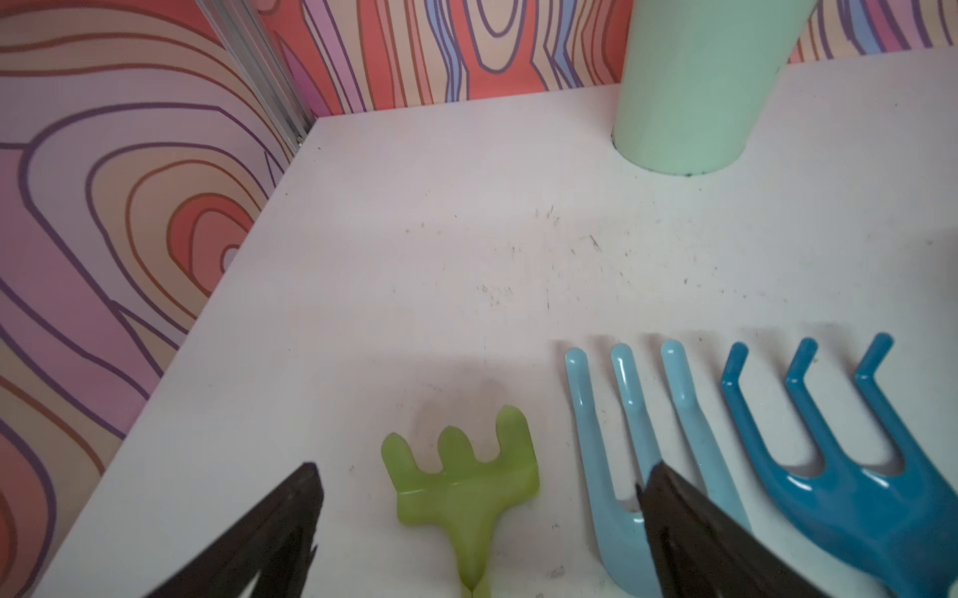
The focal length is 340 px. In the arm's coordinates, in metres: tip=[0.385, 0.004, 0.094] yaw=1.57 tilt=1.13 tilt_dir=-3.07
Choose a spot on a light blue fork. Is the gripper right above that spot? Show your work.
Light blue fork: pixel (620, 526)
Going straight down, the gripper lands at: (506, 517)
Offset right in the picture ≈ 0.051 m
Offset up in the picture ≈ -0.005 m
Picture right, in the arm's axes = (cos(yaw), sin(yaw)) = (cos(1.57), sin(1.57)) = (0.001, 1.000)
Picture up, in the arm's axes = (-sin(yaw), cos(yaw)) = (-1.000, 0.001)
Move = offset right × picture right + offset up × picture up = 0.051 × (0.001, 1.000) + (-0.005) × (-1.000, 0.001) = (0.005, 0.051) m
New position = tip + move = (0.385, 0.004) + (0.005, 0.051) = (0.390, 0.055) m
Distance to move = √(0.005² + 0.051²) = 0.051 m
Lined up (within 0.02 m)? 0.051 ≥ 0.02, so no
